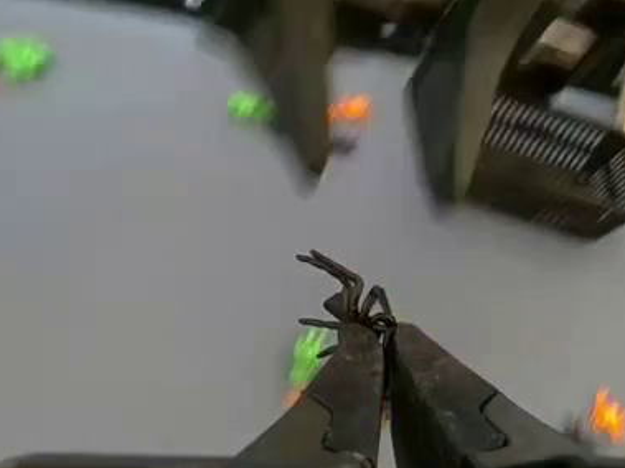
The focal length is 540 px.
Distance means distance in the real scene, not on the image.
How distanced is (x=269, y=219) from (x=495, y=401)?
32.4cm

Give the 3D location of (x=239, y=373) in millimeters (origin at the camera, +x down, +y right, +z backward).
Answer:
(81, -42, -306)

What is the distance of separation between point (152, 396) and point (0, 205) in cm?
17.0

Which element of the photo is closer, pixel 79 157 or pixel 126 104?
pixel 79 157

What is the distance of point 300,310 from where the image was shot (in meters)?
0.343

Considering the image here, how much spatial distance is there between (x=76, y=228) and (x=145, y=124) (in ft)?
0.375

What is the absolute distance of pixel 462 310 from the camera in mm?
370

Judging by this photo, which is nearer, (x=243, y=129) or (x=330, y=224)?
(x=330, y=224)

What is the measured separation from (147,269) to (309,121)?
227mm

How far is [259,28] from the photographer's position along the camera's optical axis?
163 millimetres

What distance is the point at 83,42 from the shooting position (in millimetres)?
475

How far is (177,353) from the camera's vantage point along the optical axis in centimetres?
30.6

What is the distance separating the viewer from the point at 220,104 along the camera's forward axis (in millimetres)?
459

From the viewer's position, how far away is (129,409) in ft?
0.918

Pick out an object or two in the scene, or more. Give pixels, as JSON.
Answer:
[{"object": "black spider", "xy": [347, 302]}]

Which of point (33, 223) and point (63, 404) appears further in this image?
point (33, 223)

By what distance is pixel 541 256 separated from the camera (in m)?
0.422

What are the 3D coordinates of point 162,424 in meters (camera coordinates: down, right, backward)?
(0.101, -0.080, -0.278)
